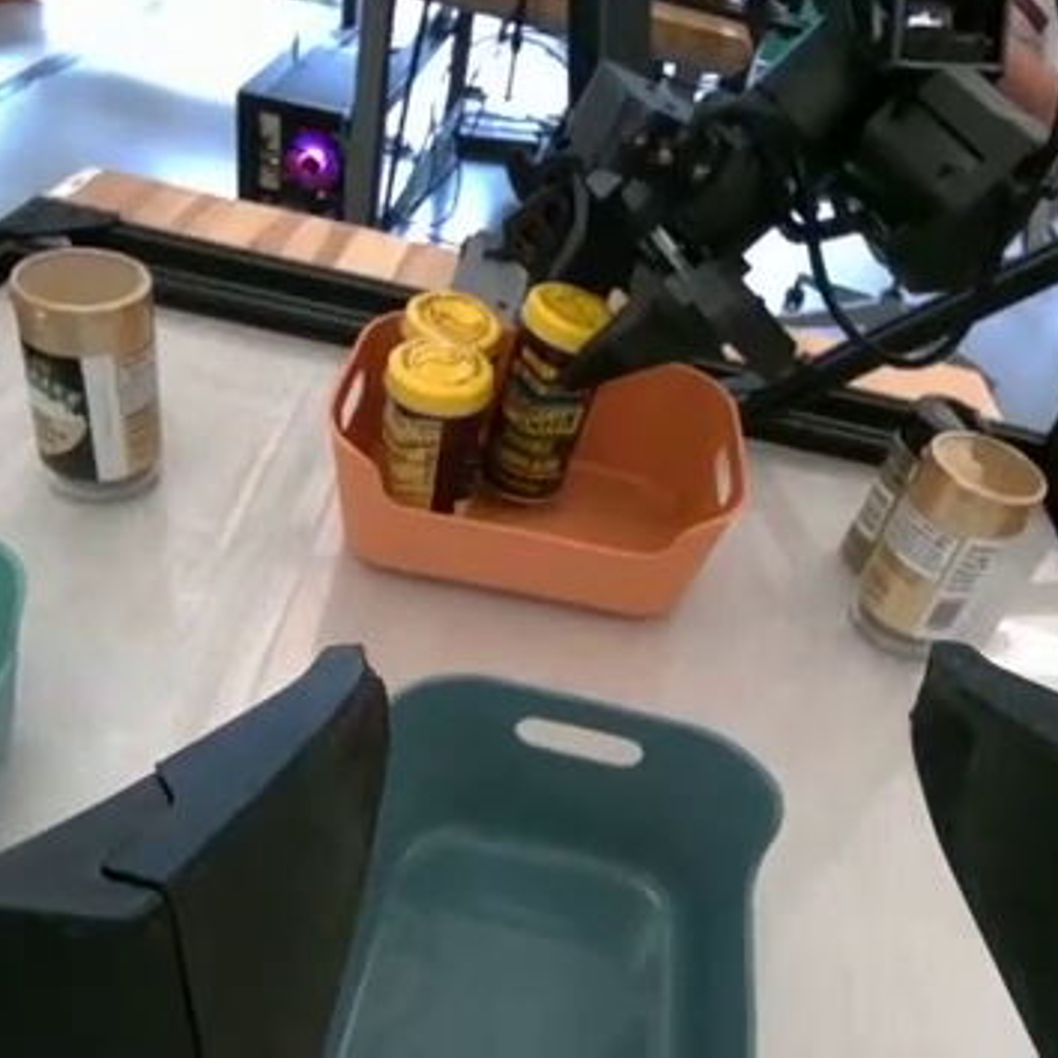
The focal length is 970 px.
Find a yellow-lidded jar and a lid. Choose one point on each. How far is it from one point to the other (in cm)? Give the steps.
Yellow-lidded jar: pixel (440, 384), depth ≈ 43.2 cm
Lid: pixel (566, 312), depth ≈ 47.6 cm
Difference across the image ≈ 7.0 cm
Depth difference = 47.6 − 43.2 = 4.4 cm
Total distance = √(difference across the image² + depth difference²) = √(7.0² + 4.4²) = 8.3 cm
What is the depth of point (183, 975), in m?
0.061
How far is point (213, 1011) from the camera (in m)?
0.065
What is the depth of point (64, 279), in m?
0.441
